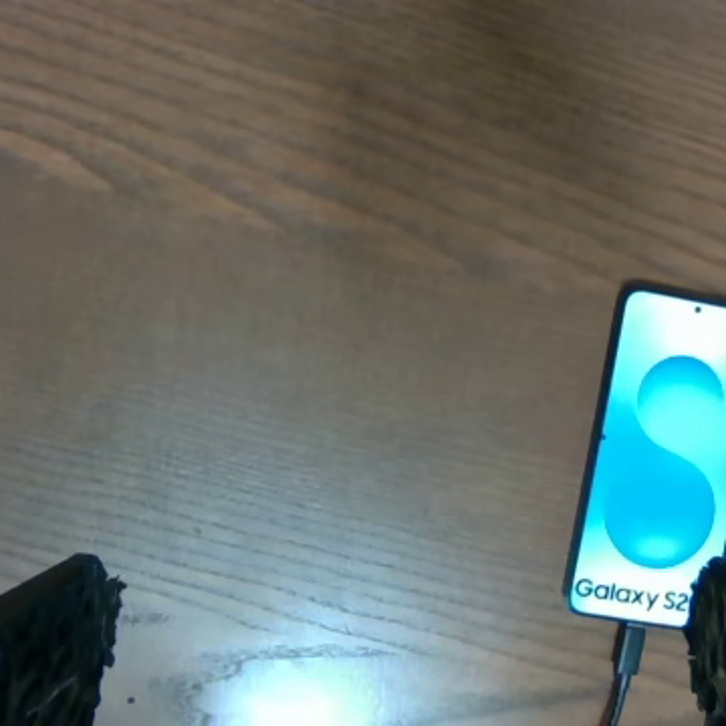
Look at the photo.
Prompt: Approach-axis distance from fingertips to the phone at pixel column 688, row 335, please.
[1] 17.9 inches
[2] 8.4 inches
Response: 2

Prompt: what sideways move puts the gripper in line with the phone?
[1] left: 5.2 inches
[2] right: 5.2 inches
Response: 2

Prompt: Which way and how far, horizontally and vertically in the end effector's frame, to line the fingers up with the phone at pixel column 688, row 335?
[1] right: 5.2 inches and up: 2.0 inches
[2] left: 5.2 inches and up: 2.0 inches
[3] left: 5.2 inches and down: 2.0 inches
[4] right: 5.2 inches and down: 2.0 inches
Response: 4

